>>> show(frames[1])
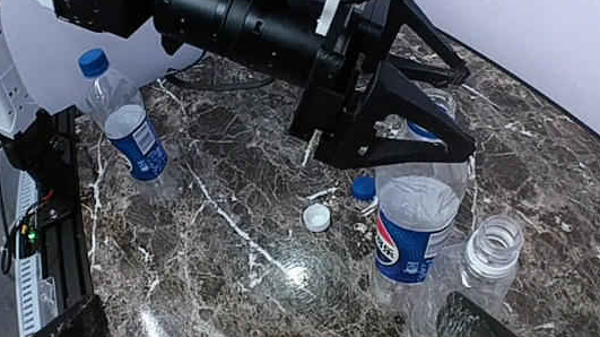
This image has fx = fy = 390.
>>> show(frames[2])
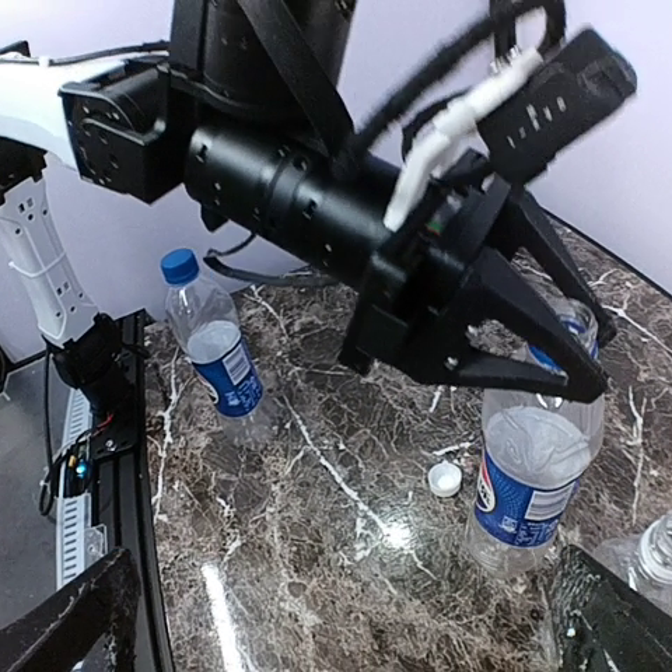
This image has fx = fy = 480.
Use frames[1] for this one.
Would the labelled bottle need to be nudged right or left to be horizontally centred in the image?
right

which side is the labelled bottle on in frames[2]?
left

